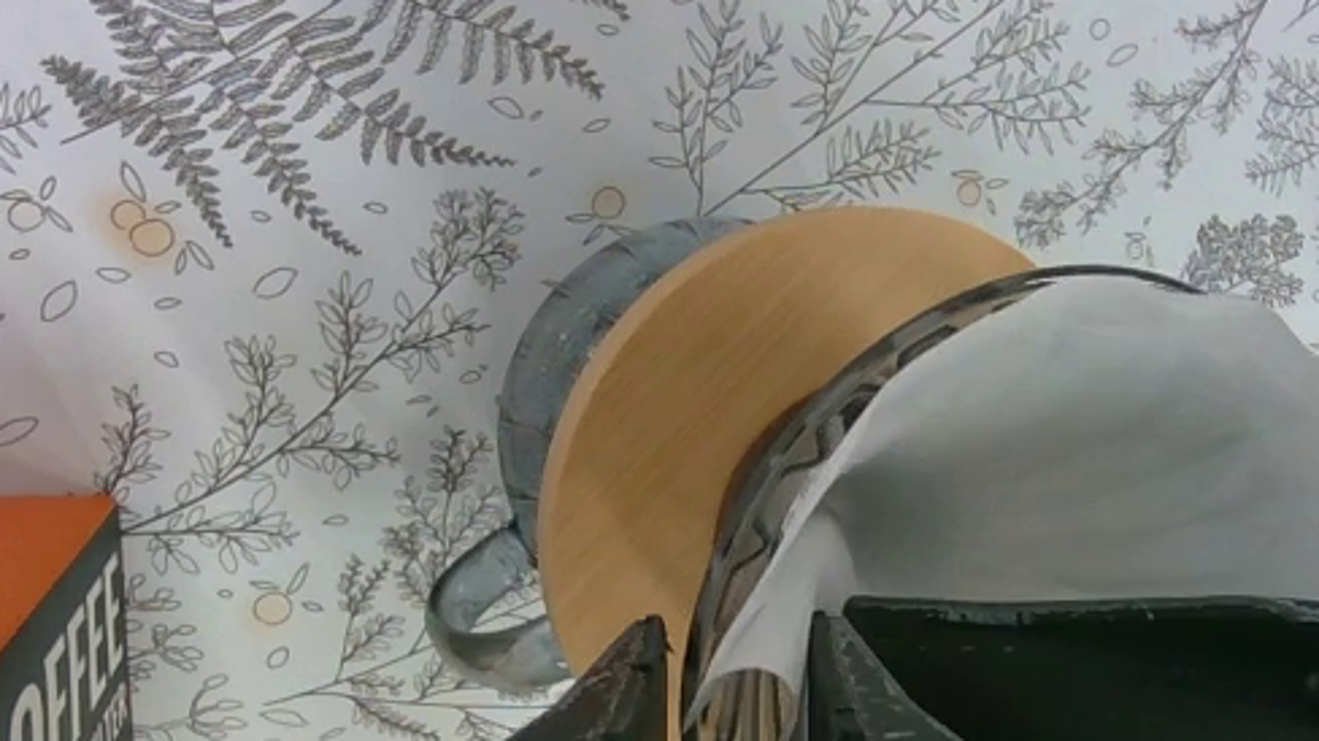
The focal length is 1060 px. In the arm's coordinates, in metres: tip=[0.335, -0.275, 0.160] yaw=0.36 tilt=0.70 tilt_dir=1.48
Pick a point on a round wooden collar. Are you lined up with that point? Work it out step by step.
Round wooden collar: pixel (723, 369)
Spot straight below the gripper: (734, 648)
Error right in the image ≈ 0.013 m
Error up in the image ≈ 0.035 m
Image right, in the arm's axes = (cos(yaw), sin(yaw)) = (cos(0.36), sin(0.36)) = (0.936, 0.352)
Image up, in the arm's axes = (-sin(yaw), cos(yaw)) = (-0.352, 0.936)
Move = error right * image right + error up * image up = 0.013 * (0.936, 0.352) + 0.035 * (-0.352, 0.936) = (0.000, 0.037) m
New position = tip + move = (0.335, -0.275) + (0.000, 0.037) = (0.335, -0.238) m
Length of the move = sqrt(0.000^2 + 0.037^2) = 0.037 m
Lined up (within 0.02 m)? 0.037 >= 0.02, so no
